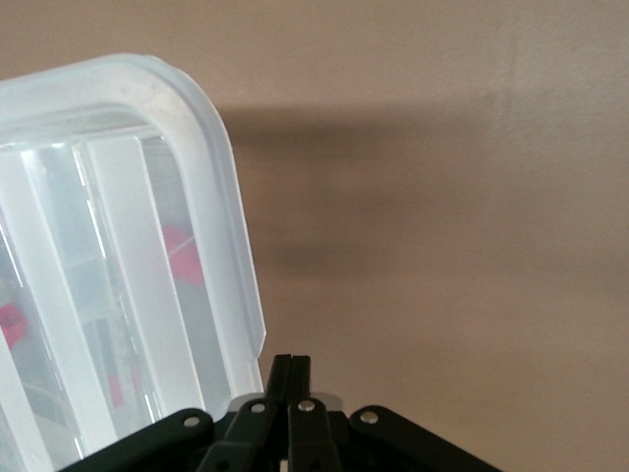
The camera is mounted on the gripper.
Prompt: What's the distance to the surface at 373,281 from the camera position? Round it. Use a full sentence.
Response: Looking through the camera, the surface at 373,281 is about 0.31 m away.

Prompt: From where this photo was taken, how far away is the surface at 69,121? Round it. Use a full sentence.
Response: In this image, the depth of the surface at 69,121 is roughly 0.17 m.

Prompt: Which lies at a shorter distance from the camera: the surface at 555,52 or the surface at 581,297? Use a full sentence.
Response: Of the surface at 555,52 and the surface at 581,297, the lower depth value goes to the surface at 555,52.

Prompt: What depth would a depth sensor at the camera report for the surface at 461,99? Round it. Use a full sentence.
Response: The camera sees the surface at 461,99 at a depth of 0.25 m.

